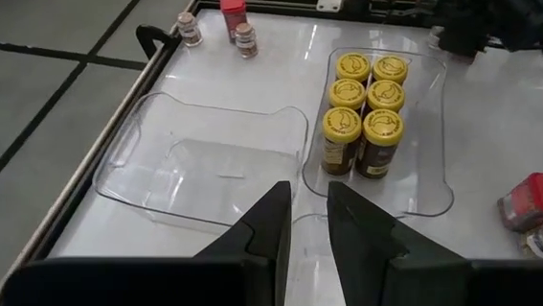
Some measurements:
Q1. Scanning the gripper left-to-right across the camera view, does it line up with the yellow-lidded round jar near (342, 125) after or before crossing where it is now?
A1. after

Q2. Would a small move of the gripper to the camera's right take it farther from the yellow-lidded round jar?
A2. no

